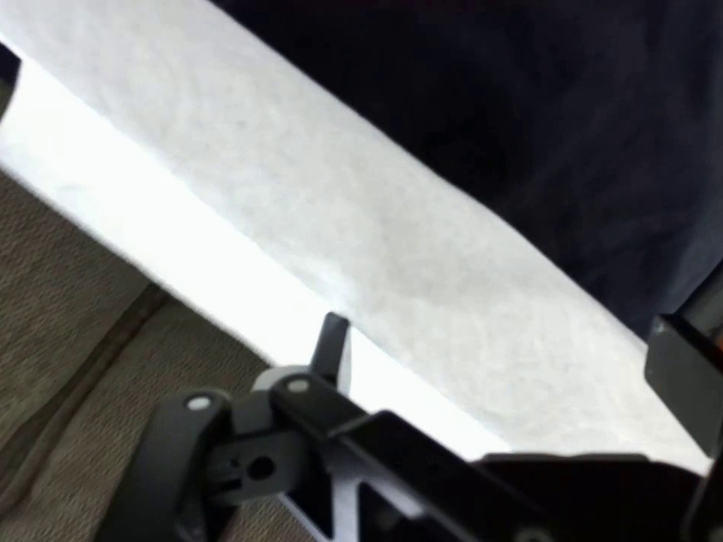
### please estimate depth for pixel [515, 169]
226 millimetres, roughly.

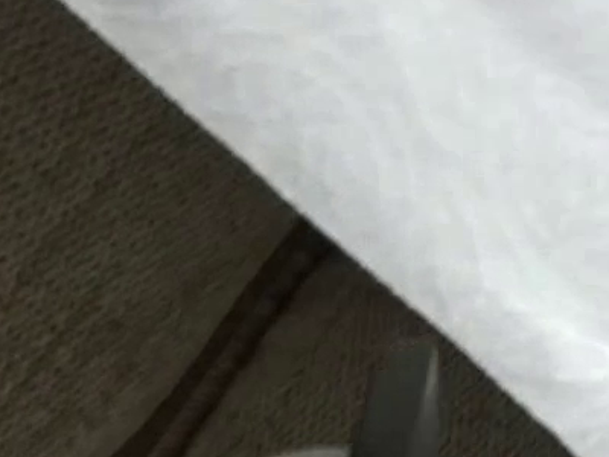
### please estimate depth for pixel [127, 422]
322 millimetres, roughly.

